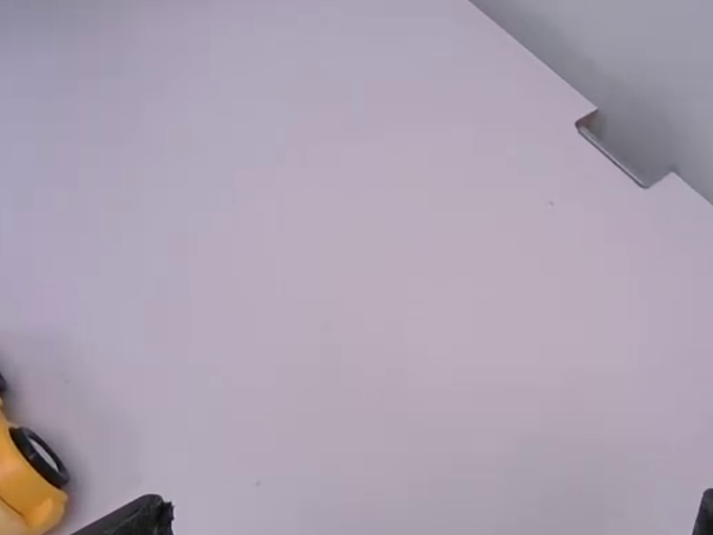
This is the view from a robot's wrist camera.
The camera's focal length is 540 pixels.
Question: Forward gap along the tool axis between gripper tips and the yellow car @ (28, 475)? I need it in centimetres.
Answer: Around 7.4 centimetres to go.

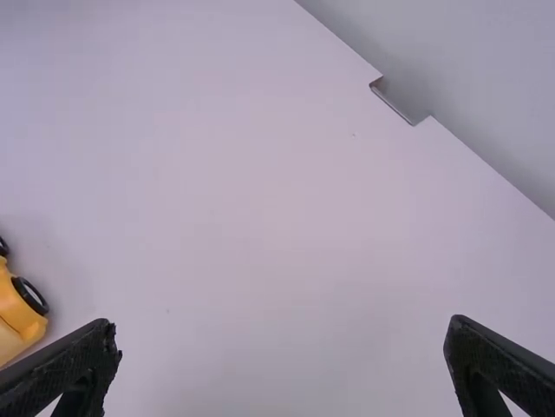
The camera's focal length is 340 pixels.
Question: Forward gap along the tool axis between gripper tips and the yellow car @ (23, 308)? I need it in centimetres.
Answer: Around 7.3 centimetres to go.

